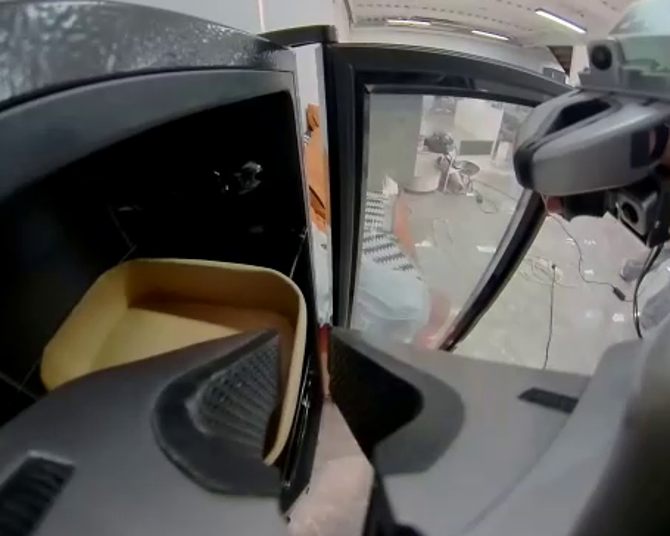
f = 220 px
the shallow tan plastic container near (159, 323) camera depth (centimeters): 14
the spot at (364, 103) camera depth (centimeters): 16
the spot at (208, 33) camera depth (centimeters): 4
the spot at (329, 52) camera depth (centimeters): 12
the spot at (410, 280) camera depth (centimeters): 44
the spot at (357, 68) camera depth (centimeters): 13
